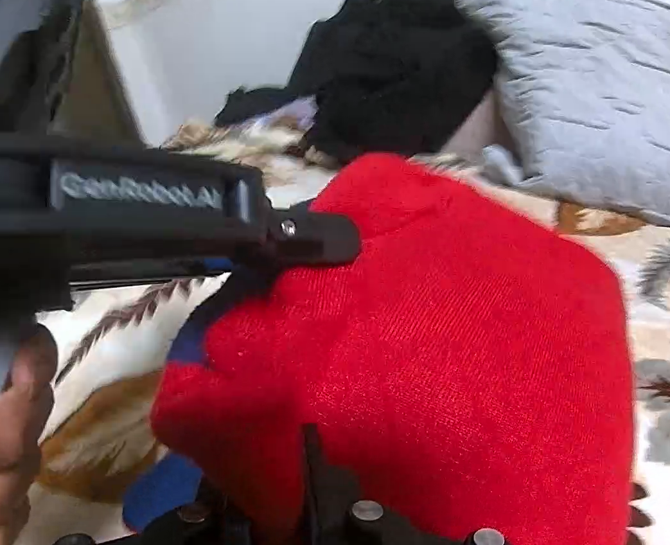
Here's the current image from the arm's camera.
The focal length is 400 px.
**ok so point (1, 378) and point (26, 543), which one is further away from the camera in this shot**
point (26, 543)

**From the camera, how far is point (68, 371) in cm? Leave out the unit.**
26.1

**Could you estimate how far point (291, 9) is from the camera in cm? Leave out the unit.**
83.8

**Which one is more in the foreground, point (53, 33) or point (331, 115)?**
point (53, 33)

